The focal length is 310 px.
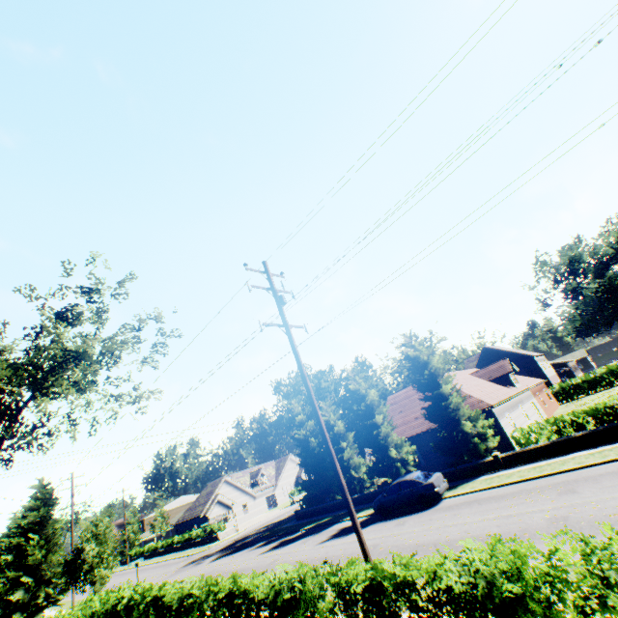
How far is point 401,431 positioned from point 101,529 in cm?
2463

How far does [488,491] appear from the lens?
15891 mm

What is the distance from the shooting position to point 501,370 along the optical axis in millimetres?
32719

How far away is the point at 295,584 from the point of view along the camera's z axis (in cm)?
855

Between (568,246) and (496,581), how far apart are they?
94174 mm

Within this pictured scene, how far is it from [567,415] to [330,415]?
17.9 meters

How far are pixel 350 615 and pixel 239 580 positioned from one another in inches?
203

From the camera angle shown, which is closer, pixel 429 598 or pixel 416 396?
pixel 429 598

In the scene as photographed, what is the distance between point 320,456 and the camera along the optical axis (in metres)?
30.1

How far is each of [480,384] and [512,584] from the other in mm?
28899

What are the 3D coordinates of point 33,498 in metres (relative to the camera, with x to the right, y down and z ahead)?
(-27.18, 18.71, 30.47)

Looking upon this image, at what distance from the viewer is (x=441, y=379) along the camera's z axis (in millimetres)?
23672

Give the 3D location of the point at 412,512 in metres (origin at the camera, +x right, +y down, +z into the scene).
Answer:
(5.91, 11.57, 17.59)

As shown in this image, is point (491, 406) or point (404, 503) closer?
point (404, 503)

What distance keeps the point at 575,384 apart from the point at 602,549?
48.1 metres

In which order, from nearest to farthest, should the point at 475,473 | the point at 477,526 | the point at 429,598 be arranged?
the point at 429,598, the point at 477,526, the point at 475,473

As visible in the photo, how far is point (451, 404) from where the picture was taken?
847 inches

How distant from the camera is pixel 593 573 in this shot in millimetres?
4270

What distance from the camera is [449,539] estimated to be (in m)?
11.9

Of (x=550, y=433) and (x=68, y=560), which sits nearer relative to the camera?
(x=550, y=433)

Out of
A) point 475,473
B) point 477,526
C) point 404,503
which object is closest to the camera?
point 477,526

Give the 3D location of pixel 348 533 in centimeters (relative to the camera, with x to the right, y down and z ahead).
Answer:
(234, 1342, 1847)

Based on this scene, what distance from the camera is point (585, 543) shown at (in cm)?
450
